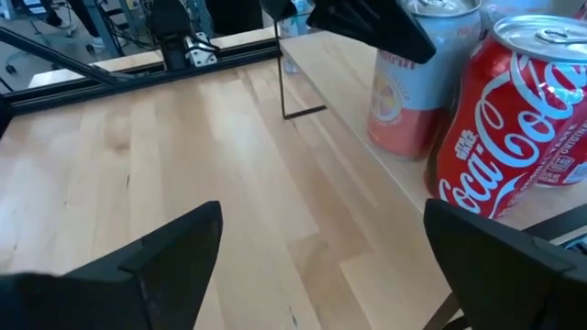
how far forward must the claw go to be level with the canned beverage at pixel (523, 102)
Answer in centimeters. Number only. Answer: 5.2
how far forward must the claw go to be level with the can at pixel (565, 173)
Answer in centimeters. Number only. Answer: 8.6
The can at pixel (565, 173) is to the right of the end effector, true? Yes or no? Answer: Yes
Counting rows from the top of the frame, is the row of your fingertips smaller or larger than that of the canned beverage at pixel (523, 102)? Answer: Larger
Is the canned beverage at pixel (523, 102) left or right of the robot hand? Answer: right
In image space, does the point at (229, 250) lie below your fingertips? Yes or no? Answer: Yes
